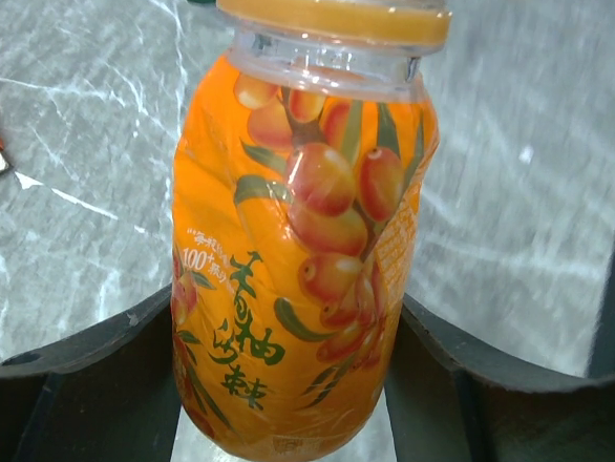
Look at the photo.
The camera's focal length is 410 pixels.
Pixel (202, 344) has a depth from the camera of 9 cm.
Pixel (283, 433) and pixel (261, 193) differ in depth, and the closer of them is pixel (261, 193).
A string stretched from pixel (283, 433) to pixel (507, 251) would measure 24 cm.
From the lens, pixel (101, 193) is about 31 cm away.
